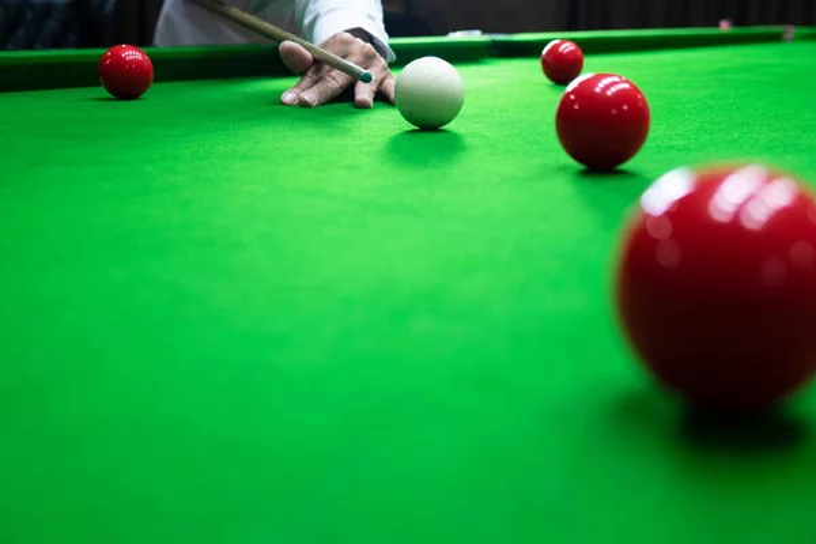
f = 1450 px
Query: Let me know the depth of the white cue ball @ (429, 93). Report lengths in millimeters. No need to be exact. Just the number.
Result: 985
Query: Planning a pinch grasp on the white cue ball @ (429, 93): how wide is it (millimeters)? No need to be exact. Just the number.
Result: 49
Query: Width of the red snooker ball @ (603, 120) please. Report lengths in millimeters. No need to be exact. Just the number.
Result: 55
